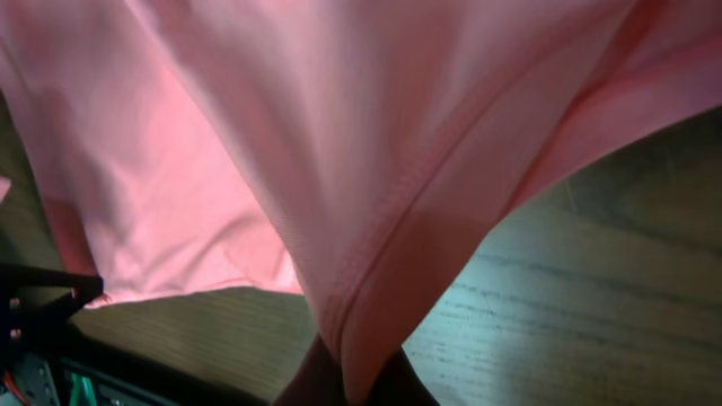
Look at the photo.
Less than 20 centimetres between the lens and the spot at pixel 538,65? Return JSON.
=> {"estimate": true}
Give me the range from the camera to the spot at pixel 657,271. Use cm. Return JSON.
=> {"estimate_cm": 14.3}
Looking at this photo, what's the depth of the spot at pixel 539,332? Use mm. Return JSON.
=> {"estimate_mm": 168}
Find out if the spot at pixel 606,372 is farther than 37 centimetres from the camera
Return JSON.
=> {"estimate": false}
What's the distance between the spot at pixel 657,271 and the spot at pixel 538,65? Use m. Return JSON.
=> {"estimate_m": 0.093}
